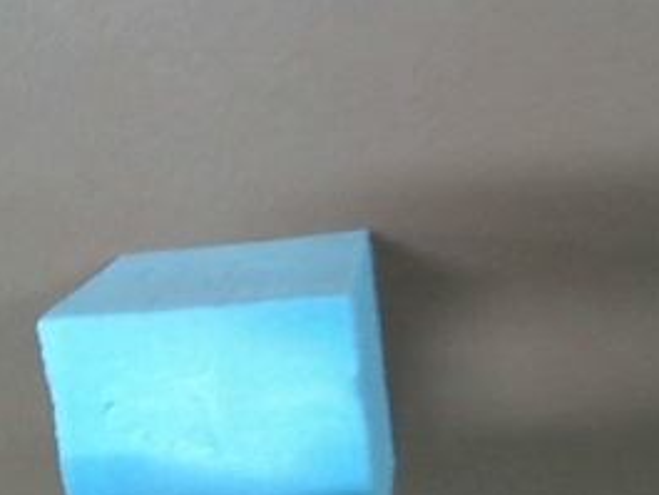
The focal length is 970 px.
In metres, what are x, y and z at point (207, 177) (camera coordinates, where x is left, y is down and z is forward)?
(0.030, -0.017, 0.231)

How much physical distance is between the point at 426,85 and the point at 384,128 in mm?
14

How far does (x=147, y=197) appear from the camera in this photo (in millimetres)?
233

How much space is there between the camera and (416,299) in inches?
9.15

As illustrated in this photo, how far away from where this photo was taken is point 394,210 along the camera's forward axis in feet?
0.751

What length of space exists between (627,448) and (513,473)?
2.8 cm

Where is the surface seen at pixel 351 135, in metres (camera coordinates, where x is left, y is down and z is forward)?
(-0.005, -0.026, 0.226)

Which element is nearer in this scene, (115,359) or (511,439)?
(115,359)

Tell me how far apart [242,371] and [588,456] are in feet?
0.354

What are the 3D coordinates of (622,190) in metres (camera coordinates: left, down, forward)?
(-0.067, -0.013, 0.224)

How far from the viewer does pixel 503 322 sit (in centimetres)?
23.2

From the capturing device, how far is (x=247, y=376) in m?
0.168

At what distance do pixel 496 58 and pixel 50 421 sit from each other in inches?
5.59

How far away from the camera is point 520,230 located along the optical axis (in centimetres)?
22.7

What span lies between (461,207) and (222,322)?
8.2cm

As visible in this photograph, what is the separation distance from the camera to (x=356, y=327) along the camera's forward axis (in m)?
0.172

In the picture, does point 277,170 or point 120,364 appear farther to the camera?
point 277,170

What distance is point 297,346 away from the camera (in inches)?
6.53

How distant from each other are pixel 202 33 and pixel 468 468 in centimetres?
12.4

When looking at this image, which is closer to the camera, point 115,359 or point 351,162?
point 115,359

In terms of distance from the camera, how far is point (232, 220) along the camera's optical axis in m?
0.233
